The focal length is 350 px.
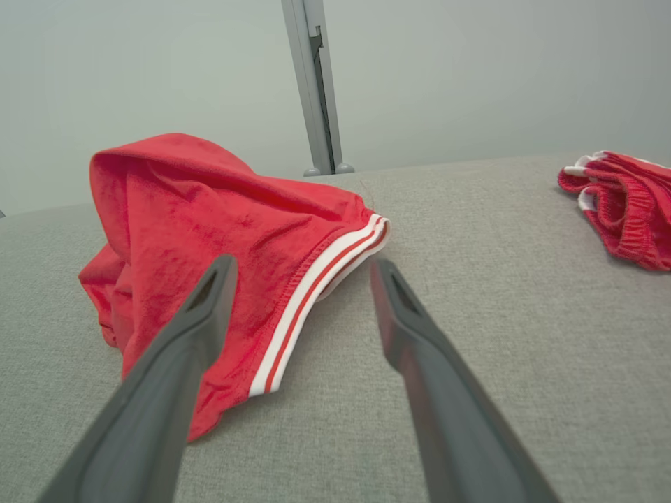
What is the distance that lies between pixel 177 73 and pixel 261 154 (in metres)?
0.217

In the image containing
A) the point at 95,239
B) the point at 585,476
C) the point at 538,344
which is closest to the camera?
the point at 585,476

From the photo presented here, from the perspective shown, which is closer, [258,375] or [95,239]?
[258,375]

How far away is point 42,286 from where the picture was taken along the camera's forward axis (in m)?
0.317

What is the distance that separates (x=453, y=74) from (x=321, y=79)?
0.767ft

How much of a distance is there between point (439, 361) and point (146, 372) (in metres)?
0.060

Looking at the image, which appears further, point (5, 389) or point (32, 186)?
point (32, 186)

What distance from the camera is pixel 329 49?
0.586m

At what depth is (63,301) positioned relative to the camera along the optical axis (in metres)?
0.291

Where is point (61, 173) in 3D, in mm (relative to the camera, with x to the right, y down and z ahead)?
(-692, -198, 789)

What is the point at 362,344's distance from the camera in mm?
221

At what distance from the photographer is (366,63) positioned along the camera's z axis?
595 mm

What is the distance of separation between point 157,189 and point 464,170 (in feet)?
1.096

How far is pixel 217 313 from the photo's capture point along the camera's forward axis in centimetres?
8.3

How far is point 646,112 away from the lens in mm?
605

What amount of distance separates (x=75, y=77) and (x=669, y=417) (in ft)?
3.113

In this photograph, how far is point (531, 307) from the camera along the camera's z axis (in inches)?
9.12

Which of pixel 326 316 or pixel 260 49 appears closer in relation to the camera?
pixel 326 316

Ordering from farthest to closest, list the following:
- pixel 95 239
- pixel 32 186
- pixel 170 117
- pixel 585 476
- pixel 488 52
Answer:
1. pixel 32 186
2. pixel 170 117
3. pixel 488 52
4. pixel 95 239
5. pixel 585 476

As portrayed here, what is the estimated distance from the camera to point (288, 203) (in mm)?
234

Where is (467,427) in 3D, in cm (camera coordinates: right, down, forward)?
(2.4, 3.2, 6.3)

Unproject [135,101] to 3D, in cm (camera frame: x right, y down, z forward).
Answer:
(-41.6, -31.2, 66.3)

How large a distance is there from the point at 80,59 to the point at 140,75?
126 millimetres
